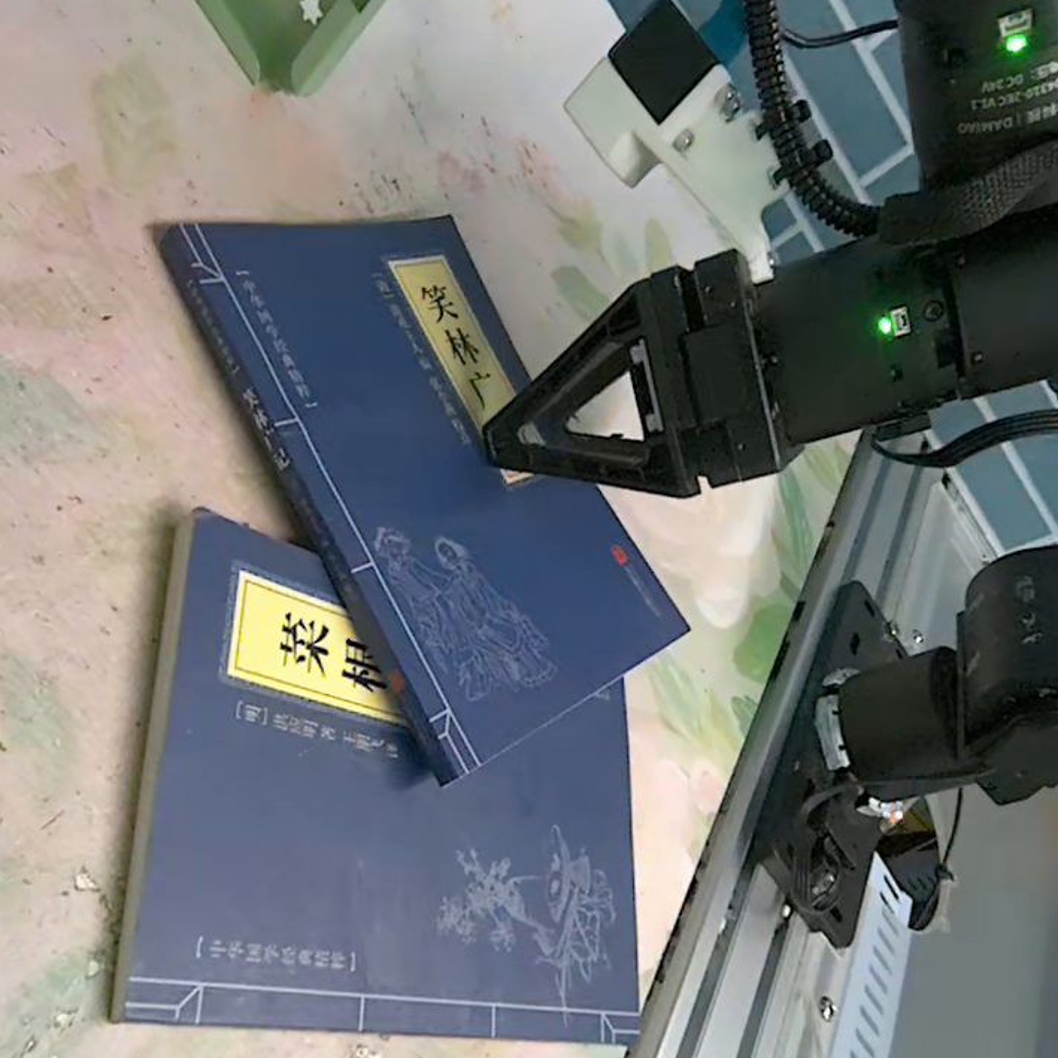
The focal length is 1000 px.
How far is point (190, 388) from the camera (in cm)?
31.8
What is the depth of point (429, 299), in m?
0.385
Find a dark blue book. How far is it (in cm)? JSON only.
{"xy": [493, 576], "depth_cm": 35.1}
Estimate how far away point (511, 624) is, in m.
0.350
